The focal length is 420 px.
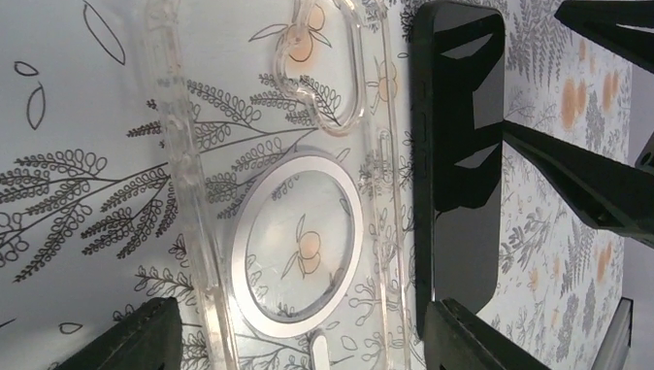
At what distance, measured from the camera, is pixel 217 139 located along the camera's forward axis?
0.103m

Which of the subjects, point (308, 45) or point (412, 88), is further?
point (412, 88)

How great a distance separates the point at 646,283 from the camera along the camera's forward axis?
0.669 m

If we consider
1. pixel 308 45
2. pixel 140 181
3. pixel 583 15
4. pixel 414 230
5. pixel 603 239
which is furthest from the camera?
pixel 603 239

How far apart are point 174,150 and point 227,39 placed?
0.102 ft

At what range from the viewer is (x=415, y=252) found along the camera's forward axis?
178 mm

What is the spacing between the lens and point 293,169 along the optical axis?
0.122 m

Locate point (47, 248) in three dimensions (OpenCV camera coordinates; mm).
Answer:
(-53, 12, 76)

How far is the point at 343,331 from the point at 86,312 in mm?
89

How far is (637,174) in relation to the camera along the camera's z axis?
0.186 m

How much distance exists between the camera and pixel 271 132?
0.115 metres

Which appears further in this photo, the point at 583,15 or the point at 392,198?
the point at 583,15

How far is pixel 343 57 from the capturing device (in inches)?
5.33

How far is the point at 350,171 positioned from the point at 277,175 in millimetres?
35

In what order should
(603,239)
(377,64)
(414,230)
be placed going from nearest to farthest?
(377,64) < (414,230) < (603,239)

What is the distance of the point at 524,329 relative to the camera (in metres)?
0.308

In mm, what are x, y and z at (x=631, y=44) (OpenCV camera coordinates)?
(155, -72, 222)

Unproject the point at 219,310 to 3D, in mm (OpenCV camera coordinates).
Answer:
(-28, 32, 108)

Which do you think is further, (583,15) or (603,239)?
(603,239)

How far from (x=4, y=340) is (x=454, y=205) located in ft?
0.528

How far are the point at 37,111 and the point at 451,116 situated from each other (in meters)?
0.148

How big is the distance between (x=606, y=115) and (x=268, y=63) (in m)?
0.465

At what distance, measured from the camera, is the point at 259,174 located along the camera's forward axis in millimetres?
114
